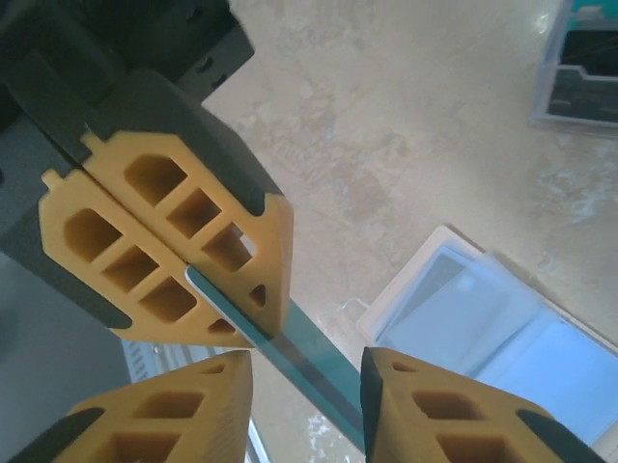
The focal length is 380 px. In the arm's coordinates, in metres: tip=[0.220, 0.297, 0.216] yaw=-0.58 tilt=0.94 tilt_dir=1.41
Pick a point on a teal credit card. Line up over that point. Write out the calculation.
Teal credit card: pixel (301, 352)
Spot straight below the gripper: (312, 366)
Gap right in the image ≈ -0.004 m
Gap up in the image ≈ 0.003 m
Image right, in the arm's axes = (cos(yaw), sin(yaw)) = (cos(-0.58), sin(-0.58)) = (0.836, -0.548)
Image up, in the arm's axes = (-sin(yaw), cos(yaw)) = (0.548, 0.836)
Move = gap right × image right + gap up × image up = -0.004 × (0.836, -0.548) + 0.003 × (0.548, 0.836) = (-0.002, 0.005) m
Goal = tip + move = (0.220, 0.297) + (-0.002, 0.005) = (0.218, 0.302) m
Length of the move = √((-0.002)² + 0.005²) = 0.005 m
Already lined up (within 0.02 m)? 0.005 < 0.02, so yes
